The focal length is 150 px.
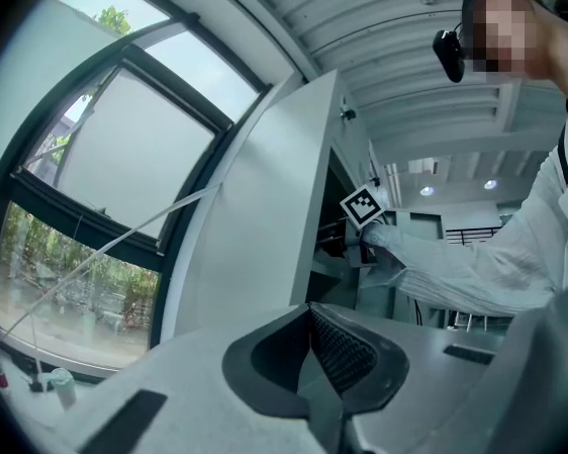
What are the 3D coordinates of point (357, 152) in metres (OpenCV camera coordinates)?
(0.222, -0.236, 0.414)

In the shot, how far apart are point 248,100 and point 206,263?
125.3 cm

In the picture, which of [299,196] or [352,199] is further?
[352,199]

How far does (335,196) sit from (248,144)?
394 millimetres

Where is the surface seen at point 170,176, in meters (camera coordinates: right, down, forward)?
(-0.592, -0.258, 0.693)

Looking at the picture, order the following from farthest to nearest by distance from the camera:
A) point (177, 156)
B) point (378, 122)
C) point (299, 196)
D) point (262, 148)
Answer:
point (378, 122) → point (177, 156) → point (262, 148) → point (299, 196)

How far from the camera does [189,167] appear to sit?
0.77 metres

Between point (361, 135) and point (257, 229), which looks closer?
point (257, 229)

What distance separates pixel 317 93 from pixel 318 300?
0.63 metres

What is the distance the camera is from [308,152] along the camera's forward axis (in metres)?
0.25

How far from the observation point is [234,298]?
227 millimetres

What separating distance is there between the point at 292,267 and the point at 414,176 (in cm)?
593.0

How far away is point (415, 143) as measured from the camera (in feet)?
3.94

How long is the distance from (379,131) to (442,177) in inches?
167.31

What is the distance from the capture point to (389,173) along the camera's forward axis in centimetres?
432.7

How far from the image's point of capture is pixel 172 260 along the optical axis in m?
0.60

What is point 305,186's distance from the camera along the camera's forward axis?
22.0 cm

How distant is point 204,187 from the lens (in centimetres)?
72.0

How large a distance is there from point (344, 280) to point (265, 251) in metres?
0.29

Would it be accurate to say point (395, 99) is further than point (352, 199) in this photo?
Yes

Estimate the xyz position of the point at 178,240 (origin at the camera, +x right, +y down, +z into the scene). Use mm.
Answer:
(-475, 57, 629)

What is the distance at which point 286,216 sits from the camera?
221 millimetres

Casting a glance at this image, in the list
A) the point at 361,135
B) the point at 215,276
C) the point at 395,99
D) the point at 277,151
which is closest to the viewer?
the point at 215,276
